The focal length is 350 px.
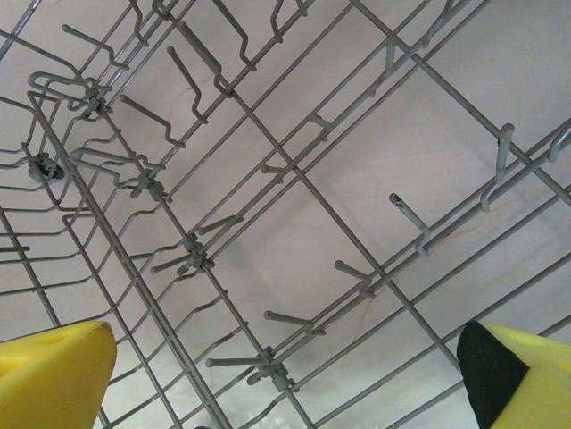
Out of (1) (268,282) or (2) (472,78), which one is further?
(1) (268,282)

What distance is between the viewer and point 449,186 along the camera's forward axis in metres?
0.248

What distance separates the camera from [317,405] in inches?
10.79

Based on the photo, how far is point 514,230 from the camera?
0.750 ft

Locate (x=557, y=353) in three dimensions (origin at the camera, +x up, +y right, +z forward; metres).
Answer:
(-0.029, 0.058, 0.073)

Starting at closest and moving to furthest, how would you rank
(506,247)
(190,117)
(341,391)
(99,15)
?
(506,247), (341,391), (190,117), (99,15)

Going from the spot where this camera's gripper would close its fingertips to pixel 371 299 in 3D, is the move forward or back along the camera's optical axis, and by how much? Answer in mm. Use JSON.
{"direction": "forward", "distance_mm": 170}

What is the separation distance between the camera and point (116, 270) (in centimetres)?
36.1

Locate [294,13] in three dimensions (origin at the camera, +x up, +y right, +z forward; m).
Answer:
(0.160, 0.009, 0.278)

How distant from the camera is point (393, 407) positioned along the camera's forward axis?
0.253m

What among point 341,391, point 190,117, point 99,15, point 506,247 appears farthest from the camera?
point 99,15

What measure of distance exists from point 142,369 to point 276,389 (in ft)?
0.477

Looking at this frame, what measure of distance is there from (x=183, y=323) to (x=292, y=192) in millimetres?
147

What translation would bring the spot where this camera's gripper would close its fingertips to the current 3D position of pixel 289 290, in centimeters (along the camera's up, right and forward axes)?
(-2.9, 0.3, 19.6)

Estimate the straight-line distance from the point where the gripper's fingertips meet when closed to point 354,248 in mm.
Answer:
185

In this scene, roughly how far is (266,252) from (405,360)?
13.5 cm

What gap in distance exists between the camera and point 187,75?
0.323m

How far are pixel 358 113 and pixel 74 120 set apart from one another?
0.276m

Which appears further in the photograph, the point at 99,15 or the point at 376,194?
the point at 99,15

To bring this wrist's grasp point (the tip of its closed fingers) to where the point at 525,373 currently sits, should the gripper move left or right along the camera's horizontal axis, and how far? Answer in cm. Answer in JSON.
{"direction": "right", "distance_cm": 4.7}

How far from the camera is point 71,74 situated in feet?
1.321

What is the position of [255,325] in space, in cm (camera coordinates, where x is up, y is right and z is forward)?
(-9.5, -2.4, 30.0)

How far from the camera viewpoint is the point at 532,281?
0.221 metres

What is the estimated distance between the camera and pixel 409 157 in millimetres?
259

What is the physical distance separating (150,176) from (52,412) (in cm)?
26.7

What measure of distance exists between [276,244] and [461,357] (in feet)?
0.692
